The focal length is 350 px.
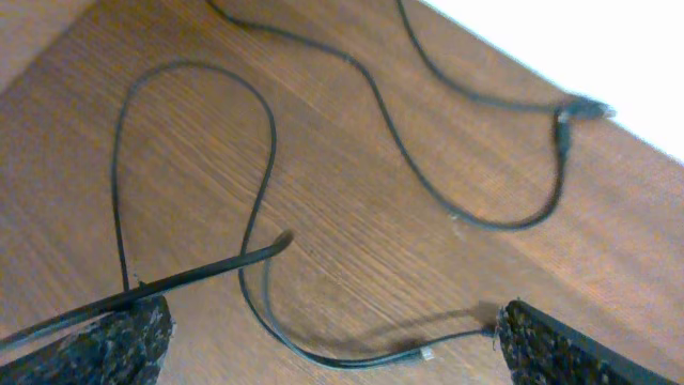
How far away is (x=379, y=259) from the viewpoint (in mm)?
270

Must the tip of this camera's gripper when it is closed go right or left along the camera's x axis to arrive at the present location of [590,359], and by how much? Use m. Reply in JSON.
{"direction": "right", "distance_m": 0.048}

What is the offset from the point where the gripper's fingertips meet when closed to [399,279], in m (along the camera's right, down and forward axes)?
(0.044, 0.033, 0.172)

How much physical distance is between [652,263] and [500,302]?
0.128m

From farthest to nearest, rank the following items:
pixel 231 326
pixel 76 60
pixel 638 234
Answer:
pixel 76 60 > pixel 638 234 > pixel 231 326

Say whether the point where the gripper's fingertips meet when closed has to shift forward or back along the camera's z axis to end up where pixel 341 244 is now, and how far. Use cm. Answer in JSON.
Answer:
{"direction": "forward", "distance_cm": 17.7}

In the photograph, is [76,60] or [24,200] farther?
[76,60]

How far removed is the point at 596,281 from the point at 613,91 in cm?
15.4

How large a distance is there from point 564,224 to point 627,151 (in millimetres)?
89

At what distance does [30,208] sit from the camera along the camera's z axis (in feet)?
0.895

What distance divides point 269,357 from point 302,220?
0.340 ft

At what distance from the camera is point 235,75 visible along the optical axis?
0.300 metres

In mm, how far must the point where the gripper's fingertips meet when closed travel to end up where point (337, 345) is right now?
179

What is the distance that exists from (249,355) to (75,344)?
0.211 meters

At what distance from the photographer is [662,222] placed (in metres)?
0.280

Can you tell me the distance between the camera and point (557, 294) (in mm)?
267

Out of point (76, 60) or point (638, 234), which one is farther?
point (76, 60)

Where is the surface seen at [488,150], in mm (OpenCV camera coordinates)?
(123, -36, 290)

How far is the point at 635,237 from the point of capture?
277 mm

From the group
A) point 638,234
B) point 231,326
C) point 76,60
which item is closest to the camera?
point 231,326

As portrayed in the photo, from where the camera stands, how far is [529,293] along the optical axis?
266 millimetres

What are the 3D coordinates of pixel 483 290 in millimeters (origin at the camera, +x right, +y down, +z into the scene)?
(109, 75, 266)

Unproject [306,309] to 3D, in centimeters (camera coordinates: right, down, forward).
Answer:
(-2.8, 8.8, 26.1)

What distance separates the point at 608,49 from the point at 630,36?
1.6cm

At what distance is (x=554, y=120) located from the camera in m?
0.297

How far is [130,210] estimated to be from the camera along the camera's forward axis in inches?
10.79

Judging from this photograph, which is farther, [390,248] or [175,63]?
[175,63]
